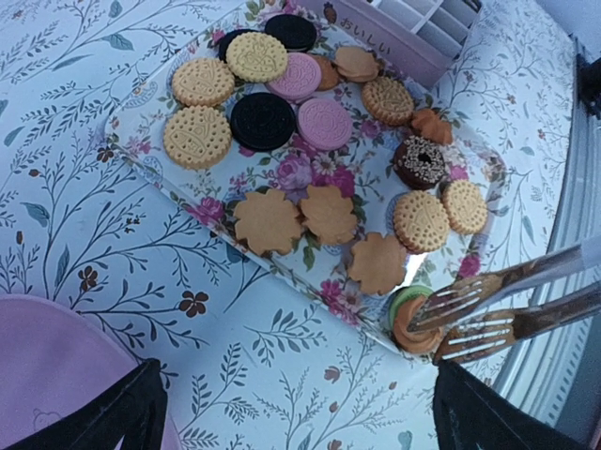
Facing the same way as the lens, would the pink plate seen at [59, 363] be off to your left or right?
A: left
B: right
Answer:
A
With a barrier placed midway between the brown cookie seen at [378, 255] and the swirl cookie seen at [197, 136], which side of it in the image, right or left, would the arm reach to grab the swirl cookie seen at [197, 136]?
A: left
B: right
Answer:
A
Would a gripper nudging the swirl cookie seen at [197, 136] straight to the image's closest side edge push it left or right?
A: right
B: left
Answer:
B
